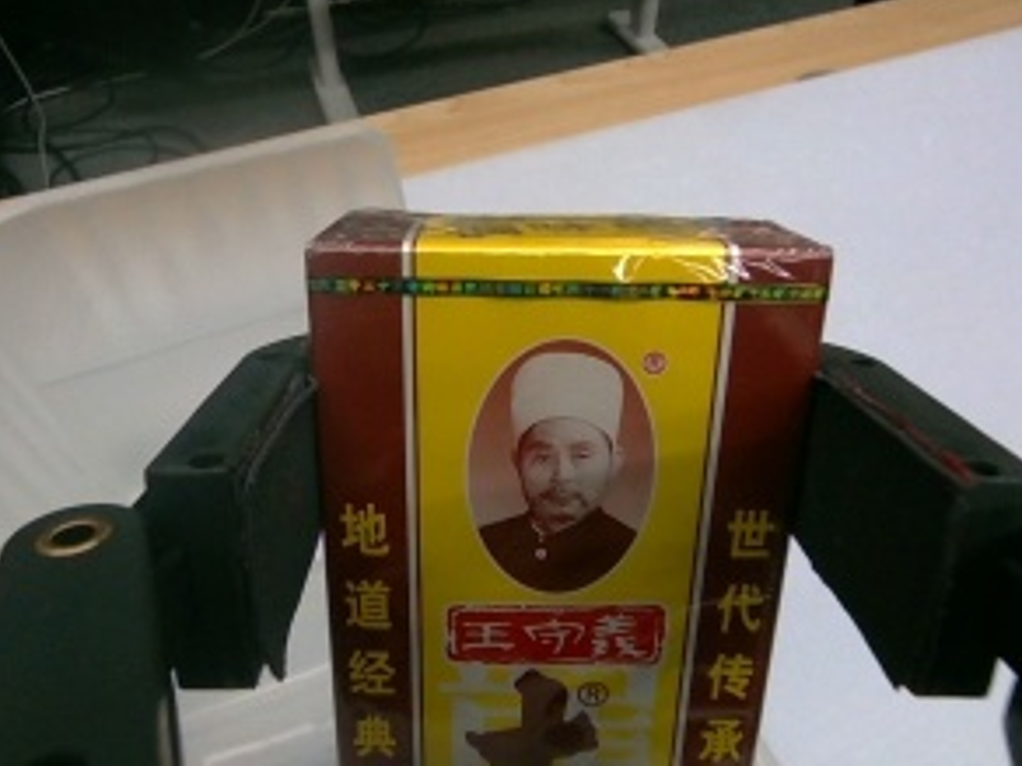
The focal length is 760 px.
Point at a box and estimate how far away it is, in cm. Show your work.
Location: (565, 358)
Edge pixels: (322, 485), (787, 495)
Size in pixels = √((787 − 322)² + (495 − 485)²) = 465 px
Physical size ≈ 5.5 cm
Distance from the camera = focal length × physical size / size in pixels = 760 × 5.5 / 465 = 9.0 cm
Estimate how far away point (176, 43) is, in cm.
135.5
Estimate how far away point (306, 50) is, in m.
1.645
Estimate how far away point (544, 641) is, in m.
0.095
